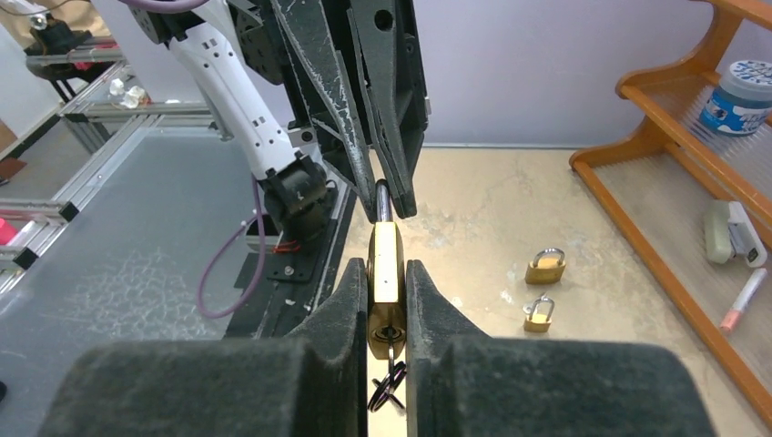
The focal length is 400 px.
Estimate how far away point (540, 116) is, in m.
0.766
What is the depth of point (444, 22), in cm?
65.7
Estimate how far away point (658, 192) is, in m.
0.644
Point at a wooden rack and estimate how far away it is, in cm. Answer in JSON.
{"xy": [655, 175], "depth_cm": 66.9}
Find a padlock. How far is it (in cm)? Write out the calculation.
Position in the image: (548, 266)
Edges: (528, 266), (564, 266)
Size in pixels = 564 - 528 = 36 px
Actual size ≈ 4.8 cm
Depth = focal length × actual size / size in pixels = 400 × 4.8 / 36 = 53.3 cm
